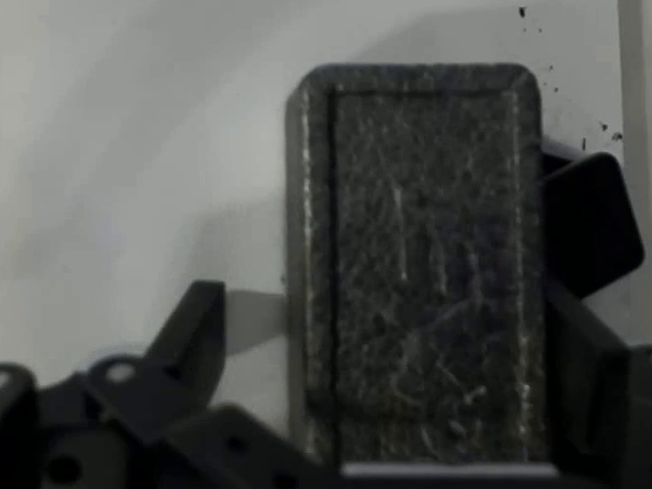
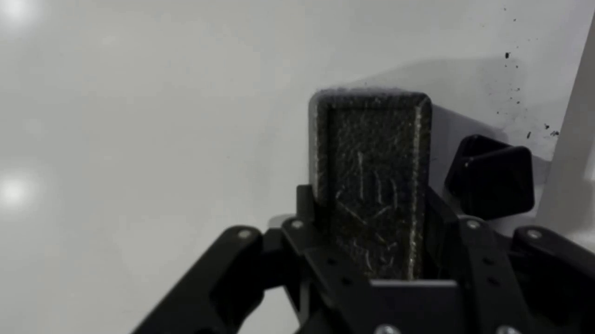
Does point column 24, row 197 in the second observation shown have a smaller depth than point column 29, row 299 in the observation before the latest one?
No
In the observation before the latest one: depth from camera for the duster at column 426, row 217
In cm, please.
~15.6 cm
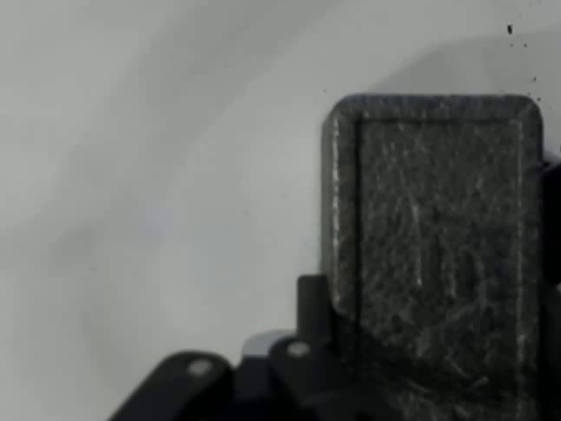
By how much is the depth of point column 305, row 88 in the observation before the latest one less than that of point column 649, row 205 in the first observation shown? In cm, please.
11.6 cm
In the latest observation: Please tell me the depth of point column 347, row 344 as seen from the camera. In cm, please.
~14.8 cm
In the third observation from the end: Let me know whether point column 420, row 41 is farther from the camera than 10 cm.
Yes
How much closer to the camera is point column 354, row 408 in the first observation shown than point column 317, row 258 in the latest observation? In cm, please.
2.4 cm
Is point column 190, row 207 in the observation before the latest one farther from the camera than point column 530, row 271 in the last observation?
Yes
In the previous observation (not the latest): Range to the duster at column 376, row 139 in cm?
~14.1 cm
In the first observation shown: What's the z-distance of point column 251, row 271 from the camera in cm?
~16.9 cm
